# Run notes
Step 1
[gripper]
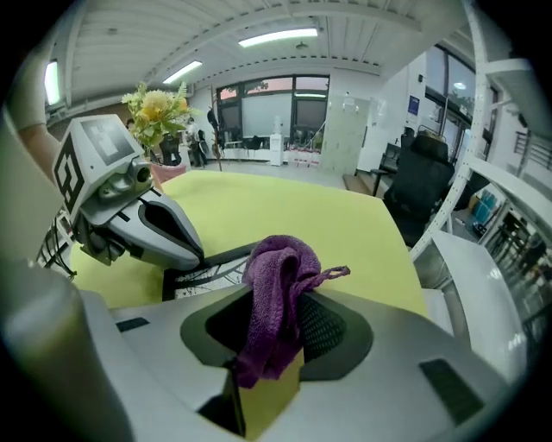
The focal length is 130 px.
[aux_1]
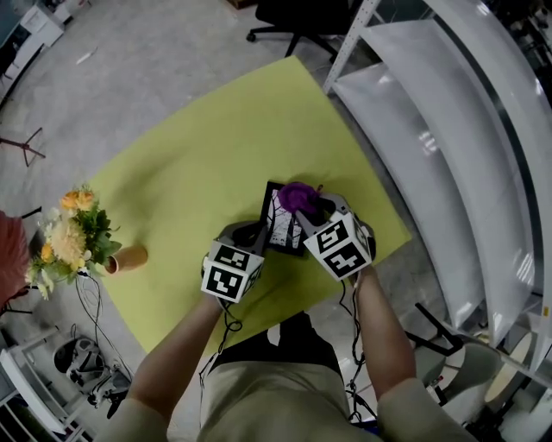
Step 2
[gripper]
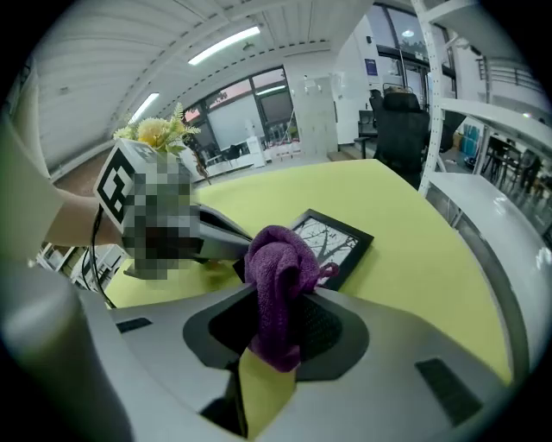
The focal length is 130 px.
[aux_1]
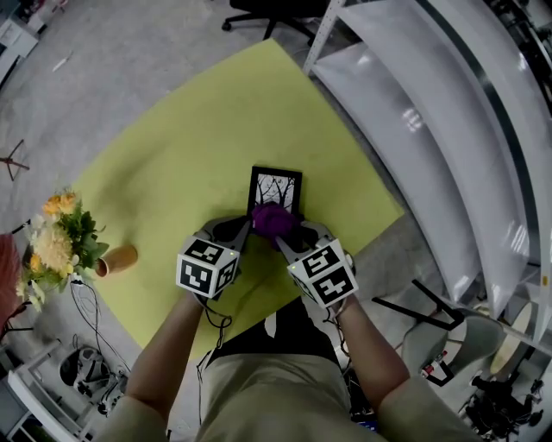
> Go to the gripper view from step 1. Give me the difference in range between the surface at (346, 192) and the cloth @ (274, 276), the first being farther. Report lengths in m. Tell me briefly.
About 0.28m further away.
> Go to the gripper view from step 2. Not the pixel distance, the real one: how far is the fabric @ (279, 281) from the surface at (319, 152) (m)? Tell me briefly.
Best guess: 3.49m.
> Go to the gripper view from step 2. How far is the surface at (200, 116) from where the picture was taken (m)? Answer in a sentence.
It's 3.11m away.
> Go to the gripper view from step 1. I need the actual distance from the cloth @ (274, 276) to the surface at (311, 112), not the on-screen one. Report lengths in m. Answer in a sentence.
I get 4.14m.
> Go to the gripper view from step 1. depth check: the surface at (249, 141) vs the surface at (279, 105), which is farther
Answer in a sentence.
That's the surface at (249, 141).
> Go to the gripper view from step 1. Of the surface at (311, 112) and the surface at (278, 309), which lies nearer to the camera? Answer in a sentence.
That would be the surface at (278, 309).
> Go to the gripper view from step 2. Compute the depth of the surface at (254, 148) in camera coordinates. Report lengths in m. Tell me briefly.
Depth: 3.29m.
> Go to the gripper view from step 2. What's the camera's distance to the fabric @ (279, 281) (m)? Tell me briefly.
Maybe 0.08m.
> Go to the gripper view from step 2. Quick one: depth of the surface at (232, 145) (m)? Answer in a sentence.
The surface at (232, 145) sits about 3.64m away.
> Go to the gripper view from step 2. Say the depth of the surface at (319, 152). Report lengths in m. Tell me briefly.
About 2.92m.
